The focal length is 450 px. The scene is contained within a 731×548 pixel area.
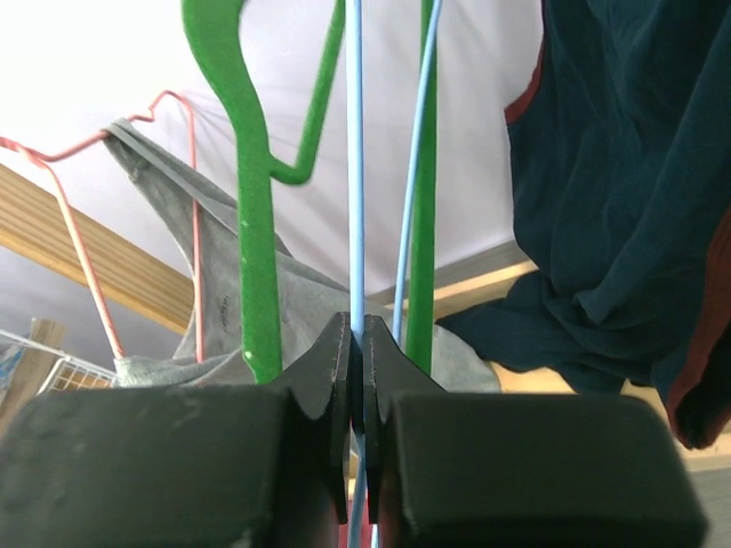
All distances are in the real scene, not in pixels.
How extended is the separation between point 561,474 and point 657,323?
14.02 inches

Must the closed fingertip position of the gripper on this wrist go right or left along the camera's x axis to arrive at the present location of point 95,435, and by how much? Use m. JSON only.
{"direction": "left", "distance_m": 0.017}

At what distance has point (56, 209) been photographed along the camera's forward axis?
0.317 m

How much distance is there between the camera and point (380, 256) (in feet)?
2.169

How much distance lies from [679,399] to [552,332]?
195 mm

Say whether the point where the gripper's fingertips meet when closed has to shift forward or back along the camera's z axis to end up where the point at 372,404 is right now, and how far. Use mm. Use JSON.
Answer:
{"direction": "back", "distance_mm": 67}

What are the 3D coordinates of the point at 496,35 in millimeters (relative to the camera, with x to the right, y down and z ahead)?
(122, -224, 417)

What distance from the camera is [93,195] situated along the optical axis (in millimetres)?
547

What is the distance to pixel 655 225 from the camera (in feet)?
0.655

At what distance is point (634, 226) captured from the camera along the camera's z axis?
29.6 centimetres

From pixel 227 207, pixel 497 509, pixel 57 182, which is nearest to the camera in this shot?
pixel 497 509

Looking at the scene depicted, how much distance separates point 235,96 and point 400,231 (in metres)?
0.466

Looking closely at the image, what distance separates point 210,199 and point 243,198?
244 millimetres

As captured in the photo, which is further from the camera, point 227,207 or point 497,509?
point 227,207

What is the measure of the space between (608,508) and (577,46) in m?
0.352

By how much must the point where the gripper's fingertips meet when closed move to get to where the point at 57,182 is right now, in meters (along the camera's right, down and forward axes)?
(-0.179, -0.072, 0.110)

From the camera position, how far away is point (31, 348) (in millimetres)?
591

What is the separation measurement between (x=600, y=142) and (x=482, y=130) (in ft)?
0.557

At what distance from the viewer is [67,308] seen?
28.78 inches

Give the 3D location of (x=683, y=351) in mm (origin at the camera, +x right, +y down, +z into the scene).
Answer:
(193, 47, 269)

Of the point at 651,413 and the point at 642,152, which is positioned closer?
the point at 651,413

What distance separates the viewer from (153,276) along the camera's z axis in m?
0.369

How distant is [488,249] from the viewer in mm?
647

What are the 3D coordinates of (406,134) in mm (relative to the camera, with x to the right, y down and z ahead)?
(43, -155, 498)

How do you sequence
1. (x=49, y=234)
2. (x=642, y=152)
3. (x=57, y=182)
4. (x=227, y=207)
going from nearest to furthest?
(x=57, y=182) < (x=642, y=152) < (x=49, y=234) < (x=227, y=207)

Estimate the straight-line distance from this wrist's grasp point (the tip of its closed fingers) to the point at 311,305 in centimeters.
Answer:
26.2
